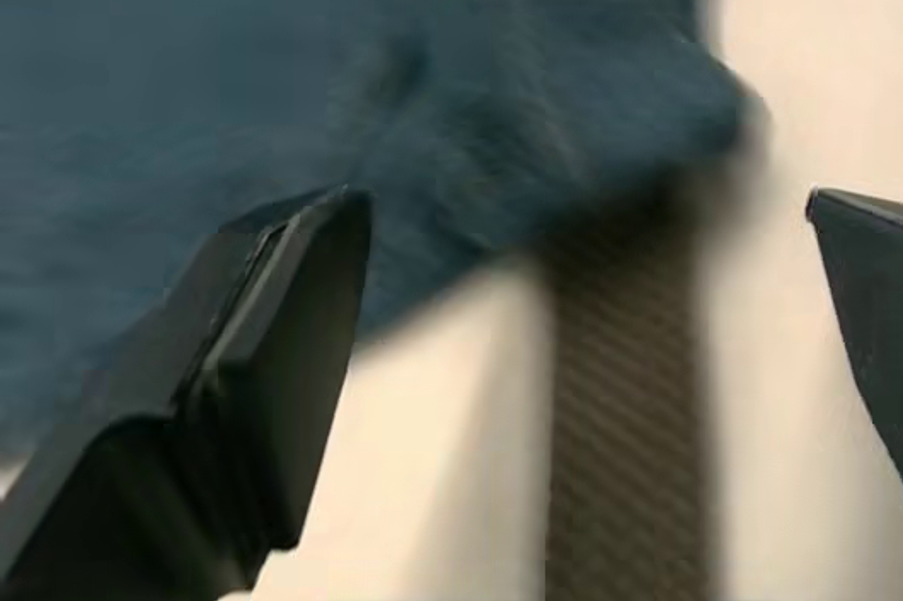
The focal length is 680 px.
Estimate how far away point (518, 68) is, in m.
0.121
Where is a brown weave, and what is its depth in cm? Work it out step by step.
Pixel: (626, 491)
Edge pixels: (555, 407), (696, 406)
Span in pixels = √((696 − 555)² + (407 − 406)²) = 141 px
Physical span ≈ 2.4 cm
Distance from the camera = focal length × physical span / span in pixels = 680 × 2.4 / 141 = 11.6 cm
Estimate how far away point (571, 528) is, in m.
0.107
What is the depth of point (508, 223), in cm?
11.9
